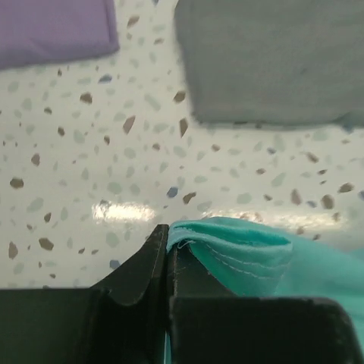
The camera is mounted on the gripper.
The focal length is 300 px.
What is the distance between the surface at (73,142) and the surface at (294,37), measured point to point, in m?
Around 0.337 m.
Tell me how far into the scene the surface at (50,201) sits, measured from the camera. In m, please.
Around 0.384 m.
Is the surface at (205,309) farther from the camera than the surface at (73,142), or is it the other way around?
The surface at (73,142).
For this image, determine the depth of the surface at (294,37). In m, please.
Around 0.404 m.
